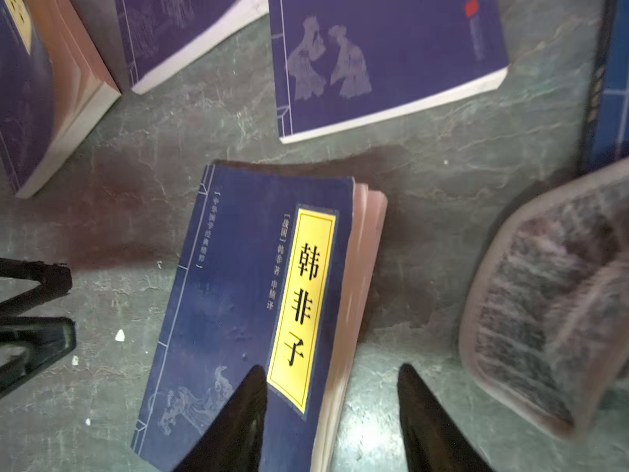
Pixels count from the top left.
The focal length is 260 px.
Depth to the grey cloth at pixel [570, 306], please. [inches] 4.1 in from the camera.
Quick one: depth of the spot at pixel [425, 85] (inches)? The depth is 5.6 in.
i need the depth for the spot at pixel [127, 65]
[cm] The spot at pixel [127, 65] sits about 23.1 cm away.
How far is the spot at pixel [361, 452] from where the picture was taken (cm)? That's 14.7 cm.
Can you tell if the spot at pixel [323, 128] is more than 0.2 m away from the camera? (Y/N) N
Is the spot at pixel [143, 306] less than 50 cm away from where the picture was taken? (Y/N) Y
